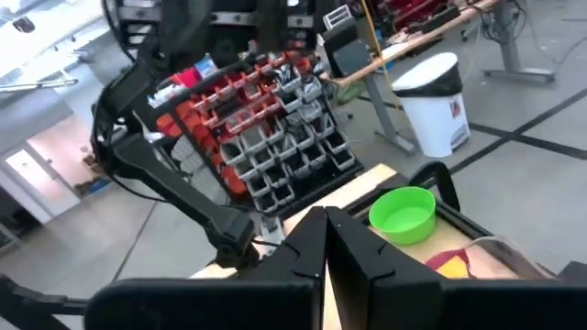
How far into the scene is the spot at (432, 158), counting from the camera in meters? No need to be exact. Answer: 2.1 meters.
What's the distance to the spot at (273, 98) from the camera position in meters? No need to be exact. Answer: 2.1 meters.
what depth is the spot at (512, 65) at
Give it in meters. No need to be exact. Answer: 2.5 meters.
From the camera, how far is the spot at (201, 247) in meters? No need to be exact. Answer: 2.6 meters.
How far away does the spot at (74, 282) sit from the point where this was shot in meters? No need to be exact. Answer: 3.2 meters.
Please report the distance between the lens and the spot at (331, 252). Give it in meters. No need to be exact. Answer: 0.1 meters.
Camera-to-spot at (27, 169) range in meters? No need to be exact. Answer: 4.4 meters.
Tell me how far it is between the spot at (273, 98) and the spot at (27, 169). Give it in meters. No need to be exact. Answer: 4.6 meters.
